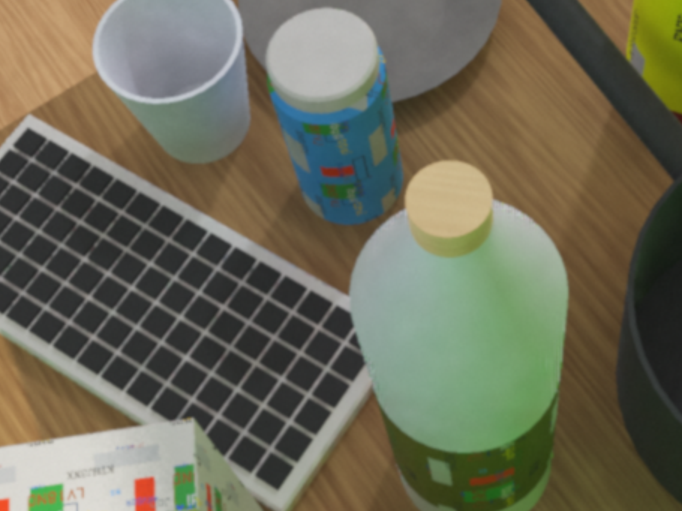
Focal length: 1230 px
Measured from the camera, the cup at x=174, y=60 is 810 millimeters away.
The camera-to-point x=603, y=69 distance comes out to 653 millimeters.
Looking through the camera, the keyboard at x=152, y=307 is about 751 millimeters away.
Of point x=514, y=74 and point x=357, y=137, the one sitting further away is point x=514, y=74.
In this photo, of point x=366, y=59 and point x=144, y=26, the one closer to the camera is point x=366, y=59.
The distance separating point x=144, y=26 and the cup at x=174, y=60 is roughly 39 millimeters.
